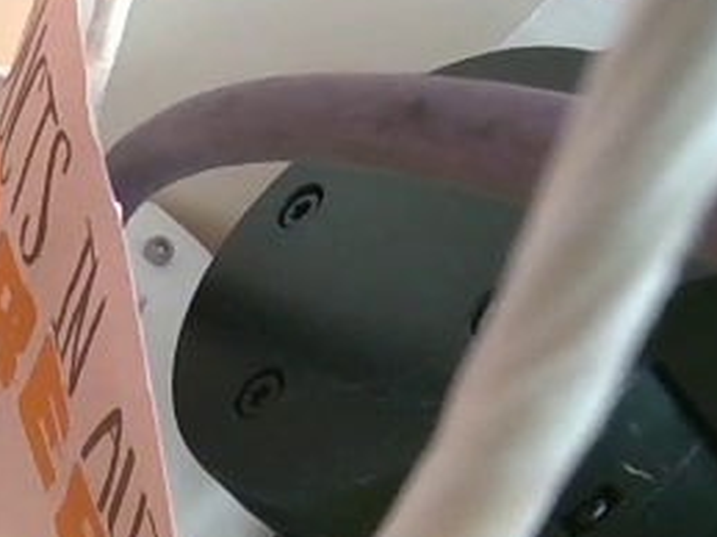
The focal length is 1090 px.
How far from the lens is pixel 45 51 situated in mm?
117

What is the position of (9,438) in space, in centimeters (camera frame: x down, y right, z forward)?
(1.9, -4.0, 11.9)

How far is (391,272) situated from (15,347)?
0.042 metres

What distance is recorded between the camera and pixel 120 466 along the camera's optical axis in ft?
0.323

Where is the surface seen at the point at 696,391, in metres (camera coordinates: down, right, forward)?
(0.011, 0.030, 0.105)

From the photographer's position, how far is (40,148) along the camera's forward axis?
0.373ft

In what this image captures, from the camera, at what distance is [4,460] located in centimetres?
12.1

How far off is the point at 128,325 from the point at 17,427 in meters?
0.030

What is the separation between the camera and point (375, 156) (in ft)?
0.300

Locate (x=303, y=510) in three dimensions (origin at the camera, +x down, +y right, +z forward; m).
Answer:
(0.024, -0.006, 0.109)

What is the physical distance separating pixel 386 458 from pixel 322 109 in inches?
1.32

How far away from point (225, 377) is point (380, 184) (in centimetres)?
2.9

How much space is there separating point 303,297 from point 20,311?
0.103 feet

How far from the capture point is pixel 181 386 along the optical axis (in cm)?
13.1

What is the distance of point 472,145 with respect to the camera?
8.3cm

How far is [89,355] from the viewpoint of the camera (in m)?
0.103

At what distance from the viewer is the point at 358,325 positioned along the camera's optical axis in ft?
0.377
